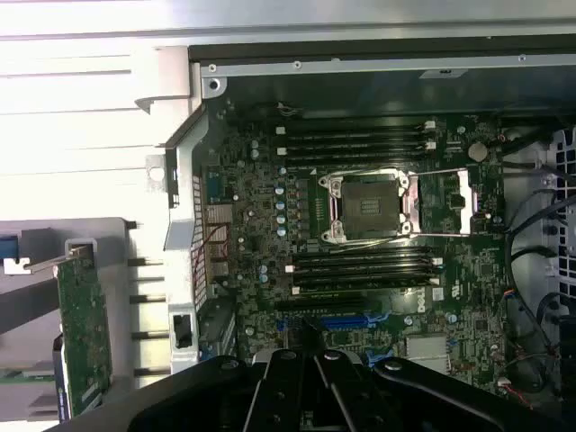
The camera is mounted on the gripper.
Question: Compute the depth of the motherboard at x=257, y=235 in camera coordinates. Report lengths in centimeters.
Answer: 35.9 centimeters, roughly.

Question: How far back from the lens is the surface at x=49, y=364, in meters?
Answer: Looks like 0.362 meters.

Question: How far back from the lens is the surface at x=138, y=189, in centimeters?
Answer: That's 37.4 centimeters.

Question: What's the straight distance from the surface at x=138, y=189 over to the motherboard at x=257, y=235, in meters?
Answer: It's about 0.138 meters.

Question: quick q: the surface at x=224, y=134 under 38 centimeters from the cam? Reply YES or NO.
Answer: YES.

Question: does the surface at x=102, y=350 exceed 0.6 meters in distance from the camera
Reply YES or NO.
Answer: NO.

